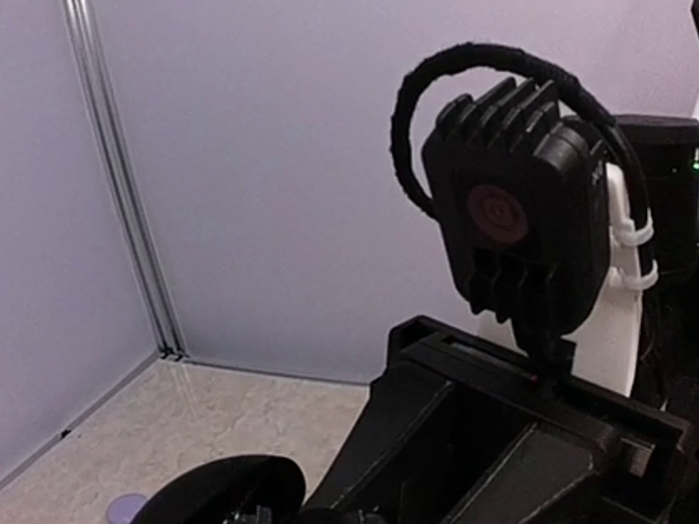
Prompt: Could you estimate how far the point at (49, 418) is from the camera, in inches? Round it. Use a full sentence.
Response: The camera sees the point at (49, 418) at a depth of 29 inches.

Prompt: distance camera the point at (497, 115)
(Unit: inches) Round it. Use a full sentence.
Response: Measured from the camera, the point at (497, 115) is 4 inches away.

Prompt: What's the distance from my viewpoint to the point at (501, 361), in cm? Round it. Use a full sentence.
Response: From the lens, the point at (501, 361) is about 16 centimeters away.

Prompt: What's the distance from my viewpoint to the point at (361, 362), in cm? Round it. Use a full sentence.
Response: Measured from the camera, the point at (361, 362) is 81 centimeters away.

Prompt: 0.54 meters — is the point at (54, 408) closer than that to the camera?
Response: no

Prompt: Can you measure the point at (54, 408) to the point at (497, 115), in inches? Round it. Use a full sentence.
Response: The point at (54, 408) and the point at (497, 115) are 31 inches apart.

